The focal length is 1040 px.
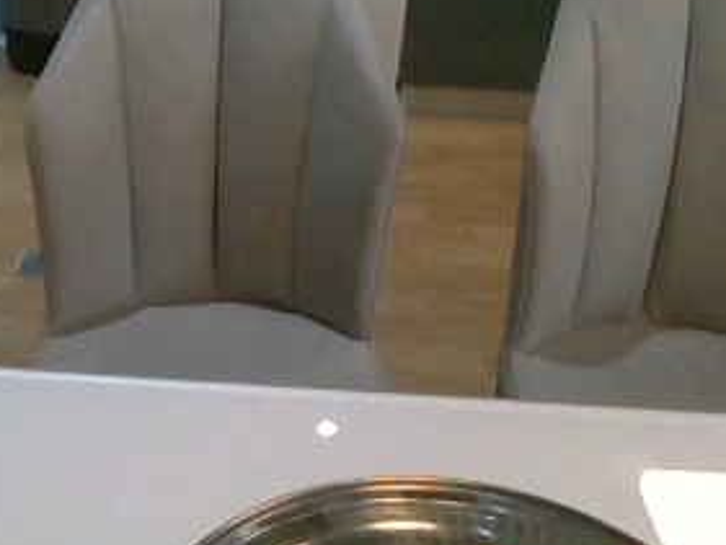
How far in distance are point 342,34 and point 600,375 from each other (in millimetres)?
560

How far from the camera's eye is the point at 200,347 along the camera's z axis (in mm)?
1396

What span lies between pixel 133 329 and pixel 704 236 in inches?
31.25

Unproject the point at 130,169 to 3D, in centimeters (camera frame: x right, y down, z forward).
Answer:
(-32.2, -14.2, 141.2)

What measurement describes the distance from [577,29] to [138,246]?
0.65m

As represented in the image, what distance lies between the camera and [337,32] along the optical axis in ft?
4.45

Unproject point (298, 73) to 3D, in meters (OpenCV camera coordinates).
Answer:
(-0.089, -0.261, 1.387)

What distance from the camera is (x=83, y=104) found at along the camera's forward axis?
1324 millimetres

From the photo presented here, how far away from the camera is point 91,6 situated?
4.402 feet

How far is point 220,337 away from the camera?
1.42 meters

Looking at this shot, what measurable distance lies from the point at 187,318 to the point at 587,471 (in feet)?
2.71

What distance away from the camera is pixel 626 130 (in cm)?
140.4

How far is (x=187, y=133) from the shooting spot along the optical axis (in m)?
1.42

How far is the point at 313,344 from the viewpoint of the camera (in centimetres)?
141.8

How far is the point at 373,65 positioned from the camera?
133.8cm

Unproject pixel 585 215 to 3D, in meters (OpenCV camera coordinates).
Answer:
(0.287, -0.072, 1.414)

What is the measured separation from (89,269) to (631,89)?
2.472 ft

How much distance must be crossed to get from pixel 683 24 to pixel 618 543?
110.1cm
